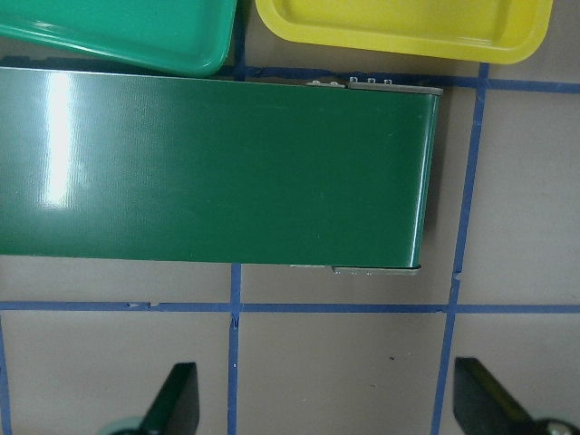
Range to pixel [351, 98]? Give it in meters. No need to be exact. About 0.34 m.
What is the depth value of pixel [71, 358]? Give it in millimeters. About 449 mm.
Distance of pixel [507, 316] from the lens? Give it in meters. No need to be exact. About 0.47 m.
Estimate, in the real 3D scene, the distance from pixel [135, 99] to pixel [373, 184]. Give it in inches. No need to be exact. About 8 in.
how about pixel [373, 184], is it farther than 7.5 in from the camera Yep.
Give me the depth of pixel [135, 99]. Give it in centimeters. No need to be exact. About 33 cm.
